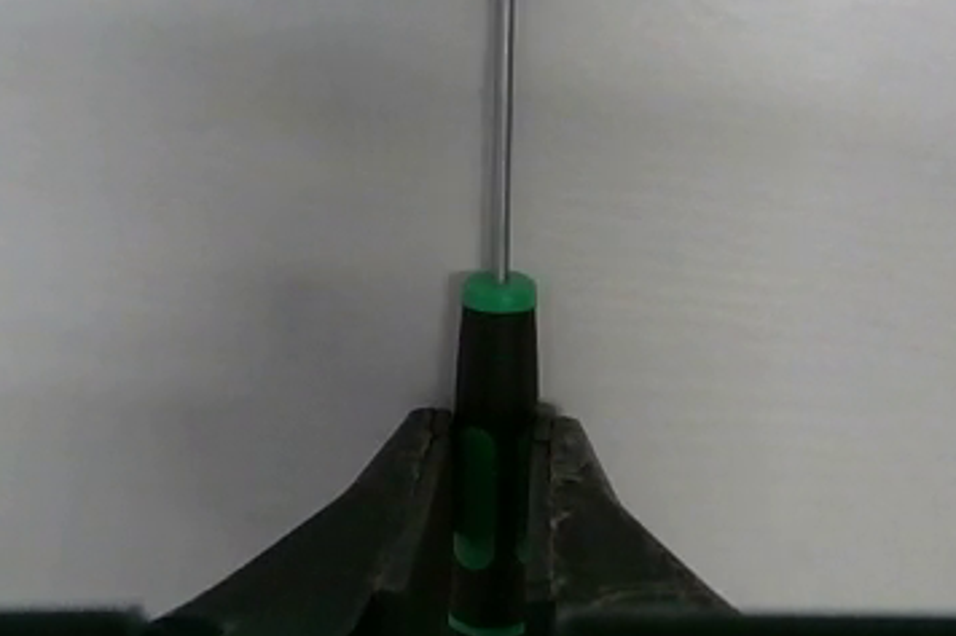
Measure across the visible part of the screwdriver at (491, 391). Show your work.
Physical span ≈ 1.1 cm
Opposite edges: (455, 391), (538, 392)
Span in the image = sqrt((538 - 455)^2 + (392 - 391)^2) = 83 px
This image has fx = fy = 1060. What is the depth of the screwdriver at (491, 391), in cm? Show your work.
Depth = focal length * physical span / span in the image = 1060 * 1.1 / 83 = 14.0 cm
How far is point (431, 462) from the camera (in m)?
0.122
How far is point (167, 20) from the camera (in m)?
0.128
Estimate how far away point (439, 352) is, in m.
0.145
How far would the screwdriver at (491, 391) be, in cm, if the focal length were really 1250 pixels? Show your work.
Depth = focal length * physical span / span in the image = 1250 * 1.1 / 83 = 16.6 cm
